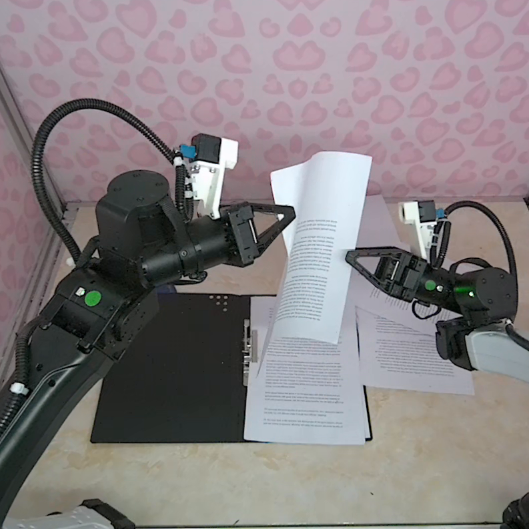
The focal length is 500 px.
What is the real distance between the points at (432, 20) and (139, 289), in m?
0.776
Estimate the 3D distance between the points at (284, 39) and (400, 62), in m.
0.236
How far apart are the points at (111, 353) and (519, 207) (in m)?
1.105
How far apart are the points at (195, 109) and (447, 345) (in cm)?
70.0
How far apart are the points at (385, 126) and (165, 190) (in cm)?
76.6
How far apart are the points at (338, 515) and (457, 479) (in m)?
0.208
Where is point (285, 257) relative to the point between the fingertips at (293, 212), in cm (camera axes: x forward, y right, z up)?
0.4, -1.0, -5.4
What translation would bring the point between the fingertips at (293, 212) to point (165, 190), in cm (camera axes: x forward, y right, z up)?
-14.1, -12.4, 1.1
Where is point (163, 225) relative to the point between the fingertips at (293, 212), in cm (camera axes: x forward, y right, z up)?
-14.4, -12.5, -2.1
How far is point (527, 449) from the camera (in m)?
0.856
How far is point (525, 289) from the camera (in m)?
1.070
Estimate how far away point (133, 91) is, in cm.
103.3
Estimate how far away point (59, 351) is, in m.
0.437
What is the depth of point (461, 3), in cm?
90.8
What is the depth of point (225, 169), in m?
0.544
